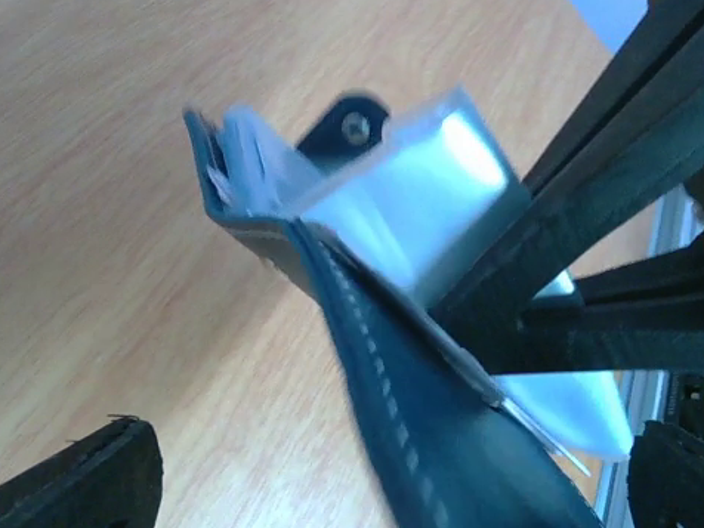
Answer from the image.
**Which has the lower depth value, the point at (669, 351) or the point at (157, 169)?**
The point at (669, 351) is nearer the lens.

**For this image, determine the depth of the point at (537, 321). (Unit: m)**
0.102 m from the camera.

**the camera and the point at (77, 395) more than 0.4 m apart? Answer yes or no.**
no

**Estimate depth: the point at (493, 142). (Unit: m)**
The camera is 0.094 m from the point at (493, 142).

